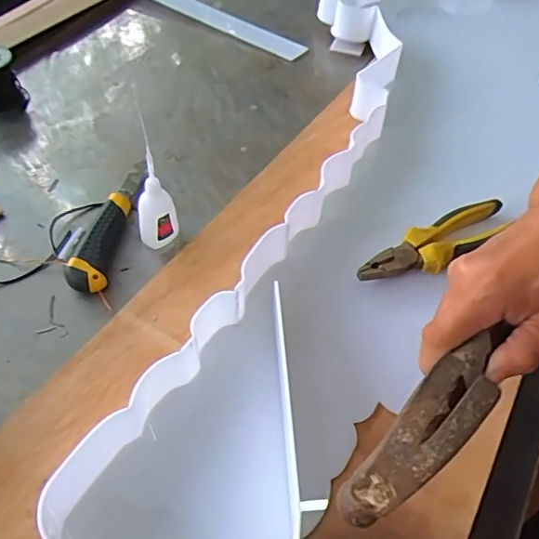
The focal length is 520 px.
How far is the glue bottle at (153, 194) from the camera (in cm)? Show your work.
Edge pixels: (135, 99), (157, 249)
Real size ≈ 15.3 cm
Size in the image = √((157 − 135)² + (249 − 99)²) = 152 px
Depth = focal length × real size ÷ size in the image = 520 × 15.3 ÷ 152 = 52.3 cm
